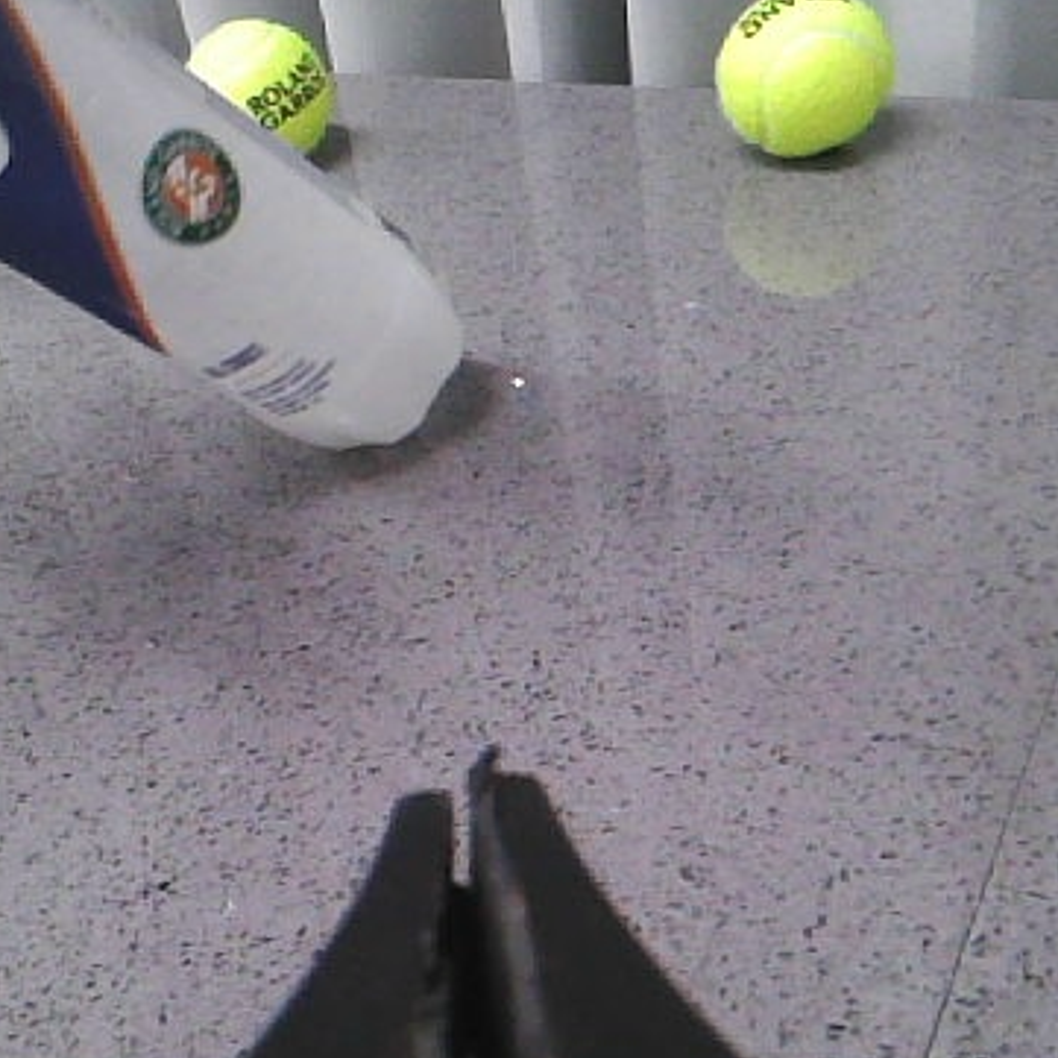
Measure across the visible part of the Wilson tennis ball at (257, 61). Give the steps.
Physical span ≈ 6.4 cm
Edge pixels: (214, 29), (329, 115)
Span in the image = √((329 - 214)² + (115 - 29)²) = 144 px
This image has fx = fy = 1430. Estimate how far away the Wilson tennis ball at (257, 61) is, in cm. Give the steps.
Distance from the camera = focal length × physical span / span in the image = 1430 × 6.4 / 144 = 63.6 cm
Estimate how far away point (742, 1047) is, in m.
0.264
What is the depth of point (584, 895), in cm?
9.4
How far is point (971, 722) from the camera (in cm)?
32.0
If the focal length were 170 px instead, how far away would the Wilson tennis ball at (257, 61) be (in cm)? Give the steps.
Distance from the camera = focal length × physical span / span in the image = 170 × 6.4 / 144 = 7.6 cm
